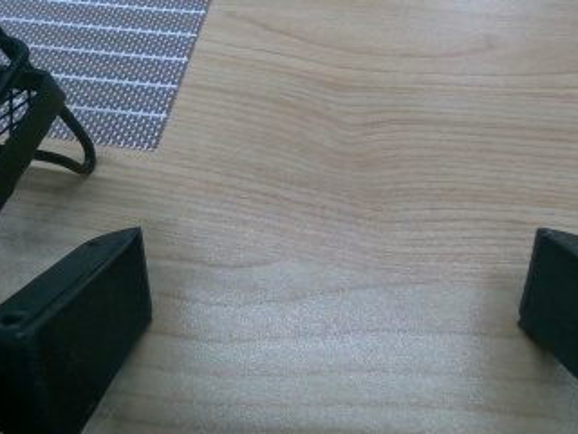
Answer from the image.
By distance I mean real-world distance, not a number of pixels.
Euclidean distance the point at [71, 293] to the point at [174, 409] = 4.2 cm
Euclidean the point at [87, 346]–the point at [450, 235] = 8.8 cm
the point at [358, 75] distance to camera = 13.3 cm
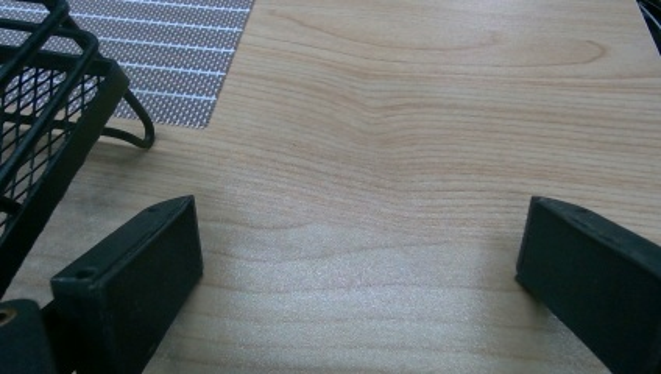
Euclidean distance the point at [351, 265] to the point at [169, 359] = 5.4 cm
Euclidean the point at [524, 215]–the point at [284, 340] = 8.1 cm
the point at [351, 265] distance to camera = 9.8 cm
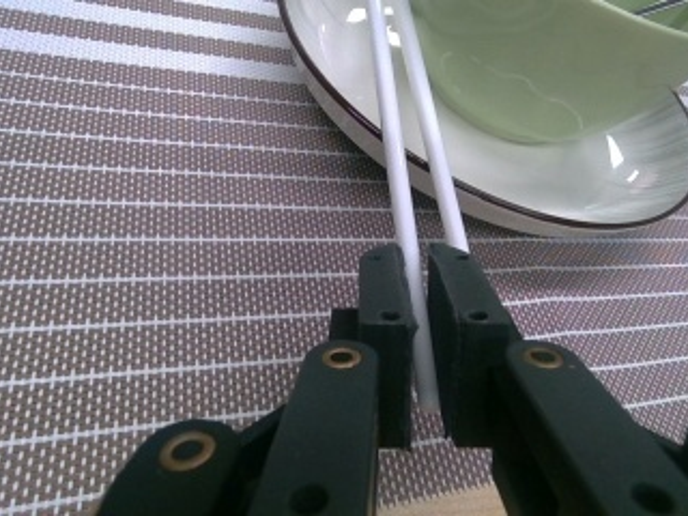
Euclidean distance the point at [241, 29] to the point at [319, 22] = 3.5 cm
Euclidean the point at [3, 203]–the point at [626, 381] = 19.2 cm
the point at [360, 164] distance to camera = 17.1 cm
